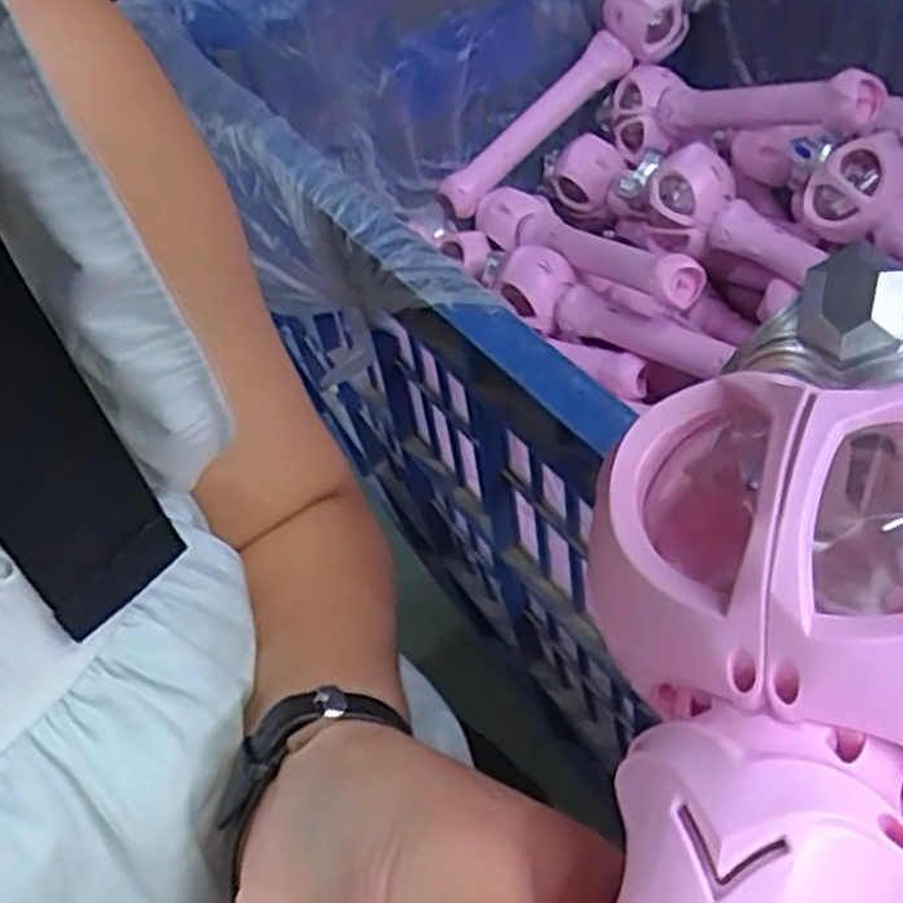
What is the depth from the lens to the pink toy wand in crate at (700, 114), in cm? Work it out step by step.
Edge pixels: (606, 122), (884, 84)
Real size across the view ≈ 27.5 cm
Size in pixels = sqrt((884 - 606)^2 + (122 - 84)^2) = 281 px
Focal length ≈ 870 px
Distance = focal length * real size / size in pixels = 870 * 27.5 / 281 = 85.1 cm
